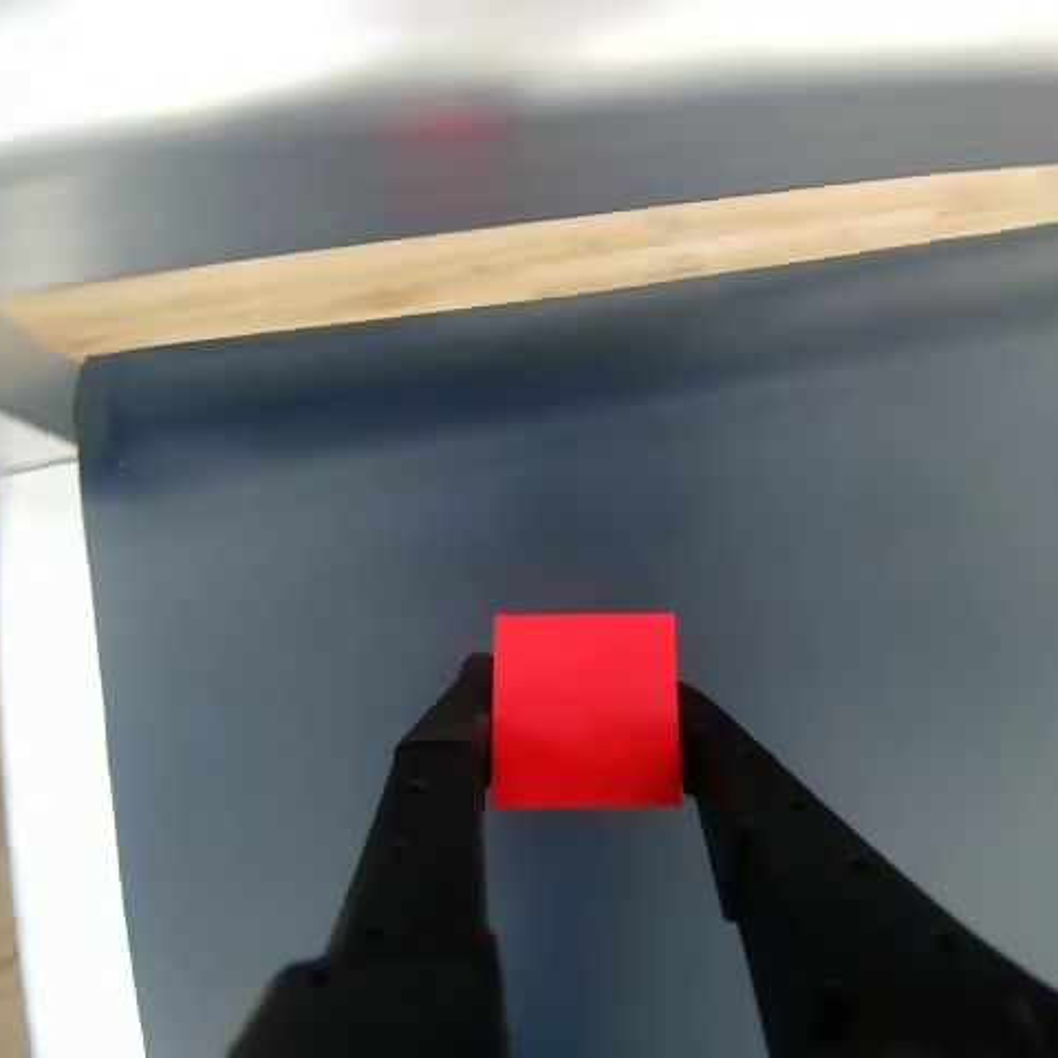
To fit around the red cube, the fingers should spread thirty-eight millimetres.
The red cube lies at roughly one hundred twelve millimetres from the camera.
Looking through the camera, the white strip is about one hundred thirty-five millimetres away.
